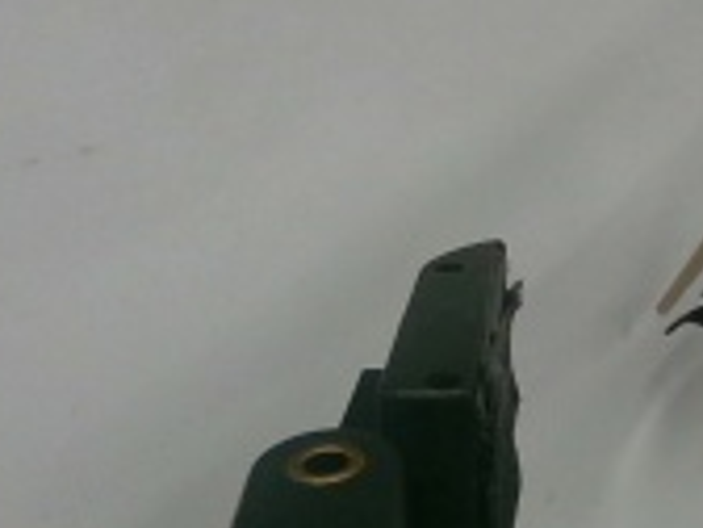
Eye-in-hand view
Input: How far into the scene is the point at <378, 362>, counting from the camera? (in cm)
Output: Somewhere near 23.5 centimetres.
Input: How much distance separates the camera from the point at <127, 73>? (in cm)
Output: Looks like 29.0 centimetres.
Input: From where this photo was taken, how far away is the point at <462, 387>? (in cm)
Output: Roughly 8.0 centimetres.
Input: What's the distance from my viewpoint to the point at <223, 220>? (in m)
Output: Around 0.260 metres.
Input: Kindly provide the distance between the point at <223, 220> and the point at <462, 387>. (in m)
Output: Roughly 0.186 metres.
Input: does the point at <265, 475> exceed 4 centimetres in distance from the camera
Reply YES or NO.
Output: YES
